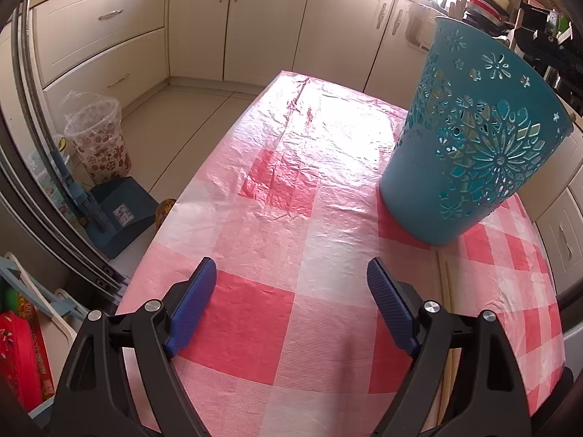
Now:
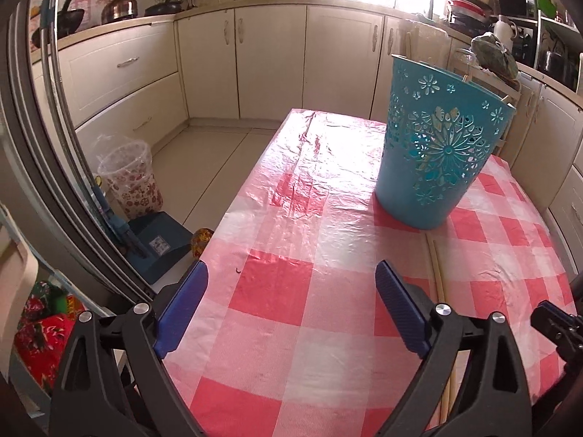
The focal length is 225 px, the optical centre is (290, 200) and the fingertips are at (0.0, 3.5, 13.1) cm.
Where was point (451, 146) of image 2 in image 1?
[505, 156]
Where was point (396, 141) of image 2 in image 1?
[428, 129]
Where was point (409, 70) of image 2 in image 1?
[469, 39]
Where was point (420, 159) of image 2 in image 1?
[459, 162]
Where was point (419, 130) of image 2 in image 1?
[468, 124]
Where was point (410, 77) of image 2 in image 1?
[469, 49]
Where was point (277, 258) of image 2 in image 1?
[243, 283]
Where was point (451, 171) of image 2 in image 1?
[493, 186]
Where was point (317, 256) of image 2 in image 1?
[299, 281]
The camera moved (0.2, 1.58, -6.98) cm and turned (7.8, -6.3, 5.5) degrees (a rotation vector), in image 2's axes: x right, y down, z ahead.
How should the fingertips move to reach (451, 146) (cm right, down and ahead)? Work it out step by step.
Same point in image 1: (505, 156)
Lens distortion: too large to triangulate
Depth by eye ≈ 14.3 cm
Right of the camera ≈ 12.9 cm
Down from the camera ≈ -4.3 cm
Offset = (right, down, depth) - fingertips = (12.9, -4.3, 14.3) - (0.0, 3.5, 13.1) = (12.9, -7.8, 1.2) cm
Would closing now pinch that exact spot? no
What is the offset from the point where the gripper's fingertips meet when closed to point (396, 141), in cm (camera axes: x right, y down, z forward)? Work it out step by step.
Same point in image 1: (428, 129)
Lens distortion: too large to triangulate
Depth by eye ≈ 18.8 cm
Right of the camera ≈ 9.9 cm
Down from the camera ≈ -5.5 cm
Offset = (right, down, depth) - fingertips = (9.9, -5.5, 18.8) - (0.0, 3.5, 13.1) = (9.9, -9.0, 5.7) cm
Would closing now pinch that exact spot? no
